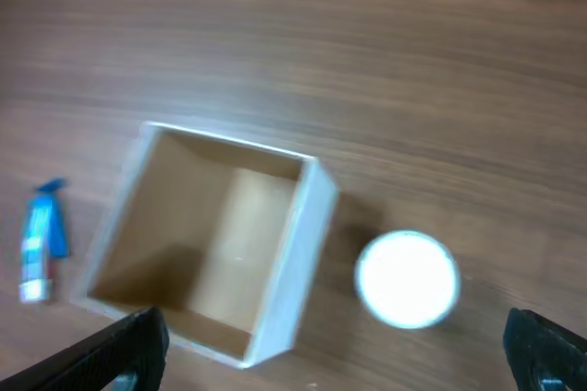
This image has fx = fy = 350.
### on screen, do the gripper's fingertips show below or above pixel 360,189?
Below.

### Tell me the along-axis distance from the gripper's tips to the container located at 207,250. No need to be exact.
Roughly 0.28 m.

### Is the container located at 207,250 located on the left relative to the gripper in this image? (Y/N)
Y.

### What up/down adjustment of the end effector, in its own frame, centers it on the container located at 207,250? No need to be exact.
0.16 m down.

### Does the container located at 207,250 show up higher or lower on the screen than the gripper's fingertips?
Higher.

